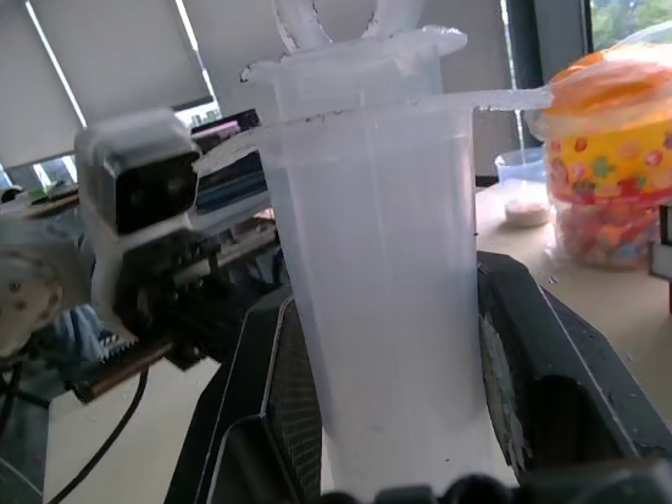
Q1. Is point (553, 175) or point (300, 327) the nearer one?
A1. Point (300, 327)

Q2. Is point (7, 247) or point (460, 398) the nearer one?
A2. Point (460, 398)

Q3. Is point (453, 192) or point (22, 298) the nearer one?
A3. Point (453, 192)

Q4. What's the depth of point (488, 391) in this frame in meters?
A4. 0.084 metres

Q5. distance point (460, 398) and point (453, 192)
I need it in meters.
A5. 0.037 metres

